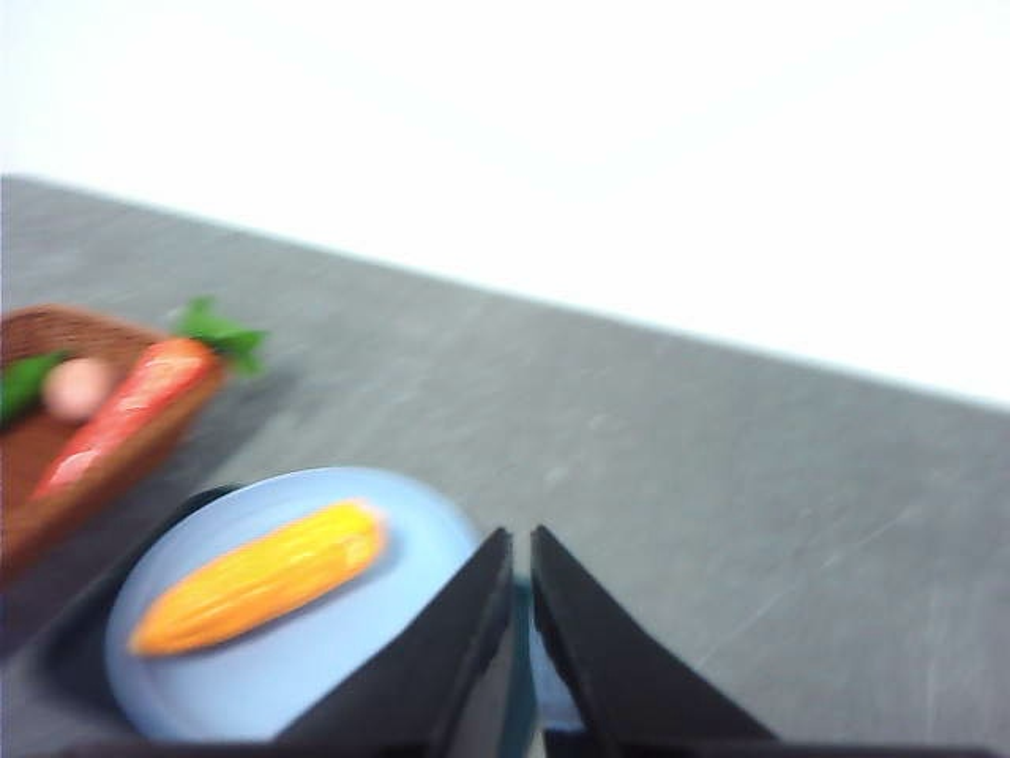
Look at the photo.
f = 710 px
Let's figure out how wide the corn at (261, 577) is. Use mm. That'd be about 44 mm.
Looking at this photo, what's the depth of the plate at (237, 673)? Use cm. Looks like 38.6 cm.
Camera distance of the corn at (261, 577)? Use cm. Maybe 39.2 cm.
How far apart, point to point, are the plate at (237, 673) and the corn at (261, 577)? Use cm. About 5.2 cm, straight-line.
